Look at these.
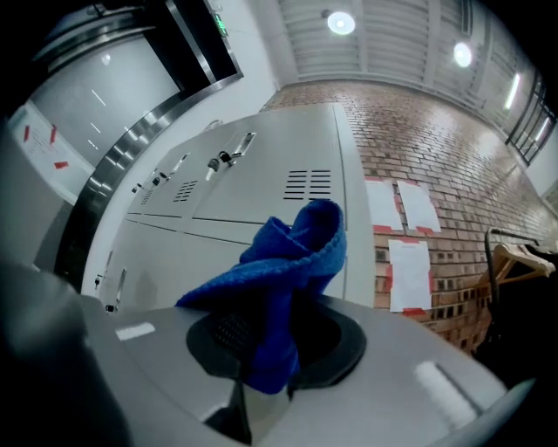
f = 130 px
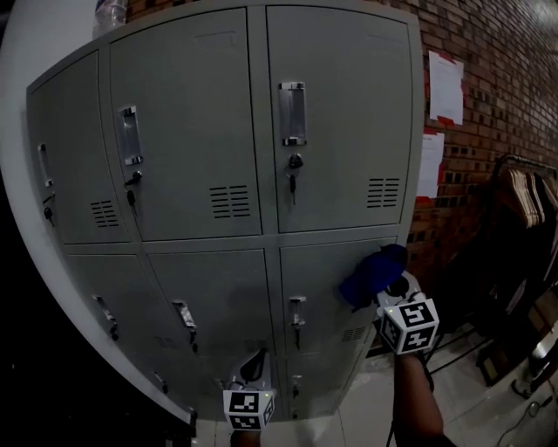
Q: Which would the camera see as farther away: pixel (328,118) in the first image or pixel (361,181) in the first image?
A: Pixel (328,118) in the first image
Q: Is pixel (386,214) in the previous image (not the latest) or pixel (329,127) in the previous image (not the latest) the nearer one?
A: Pixel (329,127) in the previous image (not the latest)
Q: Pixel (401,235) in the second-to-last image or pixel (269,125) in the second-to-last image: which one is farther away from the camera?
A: Pixel (401,235) in the second-to-last image
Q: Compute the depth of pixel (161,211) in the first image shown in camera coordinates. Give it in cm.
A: 28.3 cm
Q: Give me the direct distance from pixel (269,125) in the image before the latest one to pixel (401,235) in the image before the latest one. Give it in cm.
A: 70.2 cm
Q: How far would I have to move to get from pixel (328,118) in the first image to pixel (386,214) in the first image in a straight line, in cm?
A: 52.7 cm
